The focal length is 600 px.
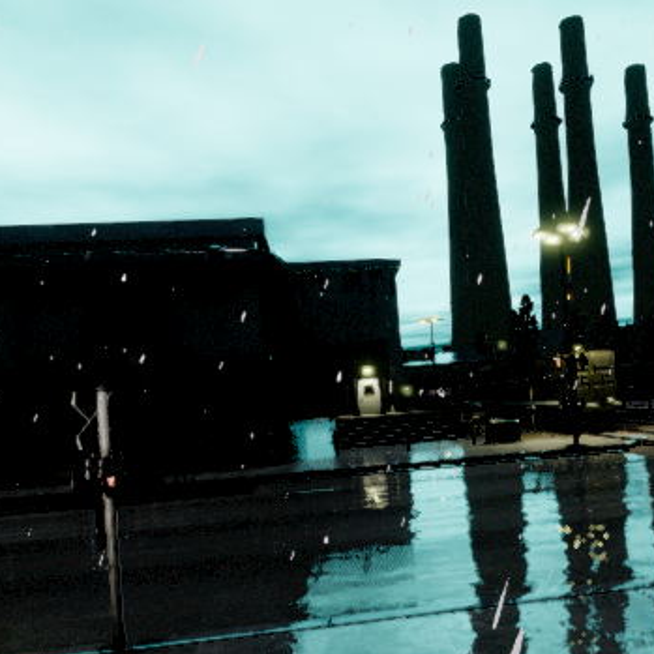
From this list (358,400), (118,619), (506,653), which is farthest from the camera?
(358,400)

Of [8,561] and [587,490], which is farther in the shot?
[587,490]

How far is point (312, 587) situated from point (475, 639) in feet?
12.3

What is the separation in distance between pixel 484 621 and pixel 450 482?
1224 centimetres

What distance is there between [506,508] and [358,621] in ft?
25.6

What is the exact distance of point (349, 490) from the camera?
1847cm

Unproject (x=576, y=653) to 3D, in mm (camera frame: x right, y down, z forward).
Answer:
(2365, 3111, 5117)

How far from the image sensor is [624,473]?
1672 centimetres

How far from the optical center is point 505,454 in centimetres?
2207

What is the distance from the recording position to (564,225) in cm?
2671

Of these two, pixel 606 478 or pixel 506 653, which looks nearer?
pixel 506 653

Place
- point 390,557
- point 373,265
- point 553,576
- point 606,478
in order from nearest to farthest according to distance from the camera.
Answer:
point 553,576 < point 390,557 < point 606,478 < point 373,265

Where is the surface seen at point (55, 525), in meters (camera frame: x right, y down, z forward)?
(-7.23, 5.54, 16.96)

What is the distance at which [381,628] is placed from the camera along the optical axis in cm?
631

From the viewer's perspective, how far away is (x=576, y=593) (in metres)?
6.60

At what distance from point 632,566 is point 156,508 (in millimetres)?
14087

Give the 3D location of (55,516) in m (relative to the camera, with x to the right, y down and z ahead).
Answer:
(-7.95, 5.81, 18.67)

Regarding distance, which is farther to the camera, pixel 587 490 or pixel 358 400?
pixel 358 400

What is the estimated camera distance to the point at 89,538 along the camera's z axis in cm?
1462

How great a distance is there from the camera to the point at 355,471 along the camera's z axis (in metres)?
22.0

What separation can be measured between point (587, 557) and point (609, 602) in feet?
9.30

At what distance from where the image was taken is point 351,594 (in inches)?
329

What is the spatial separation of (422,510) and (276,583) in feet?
18.6
